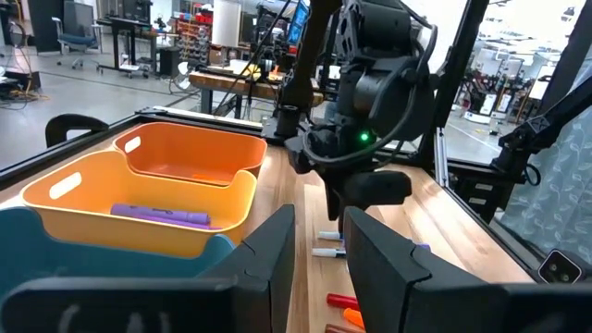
Operator: How far are the tips of the gripper jaws from the orange marker near [352, 314]?
Robot: The fingertips are 9.5 in from the orange marker near [352, 314].
Operator: distance left right from fingers to the orange bin near [72, 195]?
Robot: 10.7 in left, roughly.
Operator: how much distance between gripper fingers and the purple marker near [196, 218]
Robot: The gap is 11.8 in.
Operator: The orange bin near [72, 195] — how far ahead of the fingertips along the approach axis?
Robot: Around 8.3 in to go.
